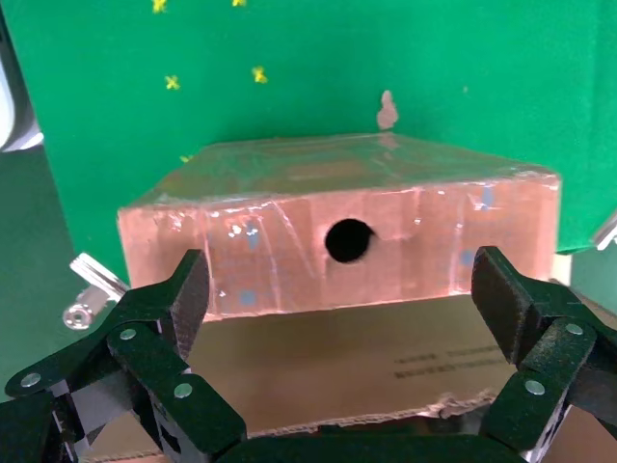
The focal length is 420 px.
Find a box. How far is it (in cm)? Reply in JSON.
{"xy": [302, 240], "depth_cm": 15.8}
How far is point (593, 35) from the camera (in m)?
0.37
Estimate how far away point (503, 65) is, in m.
0.38
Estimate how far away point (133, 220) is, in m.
0.15
